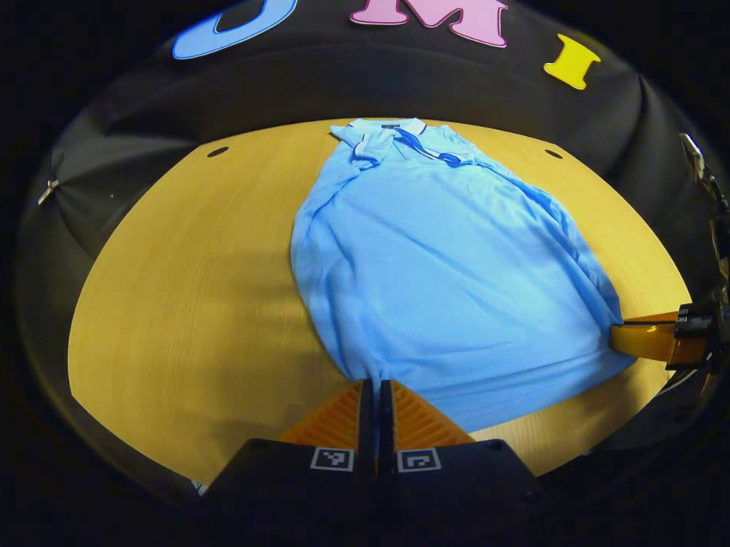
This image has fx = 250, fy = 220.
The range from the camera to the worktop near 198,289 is 0.19 meters.
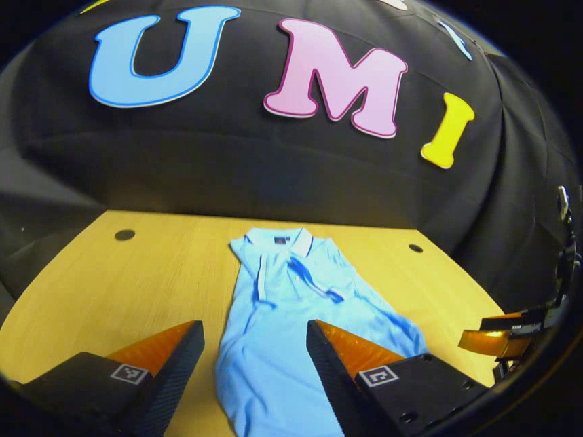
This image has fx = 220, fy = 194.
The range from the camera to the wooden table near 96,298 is 0.22 meters.
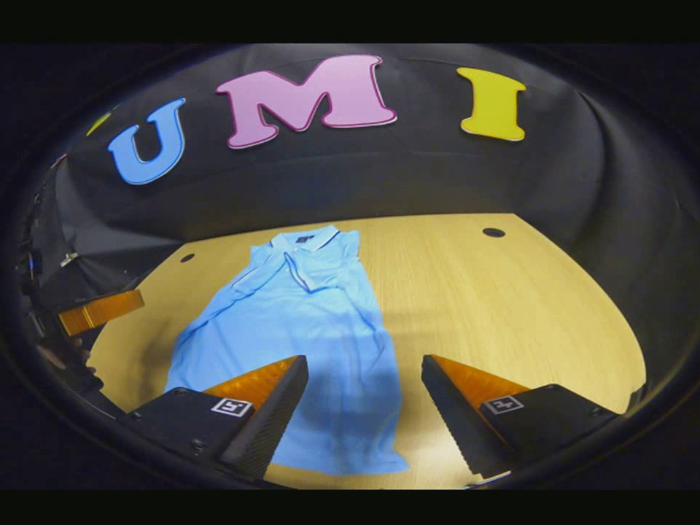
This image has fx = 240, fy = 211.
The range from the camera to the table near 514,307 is 0.30 meters.
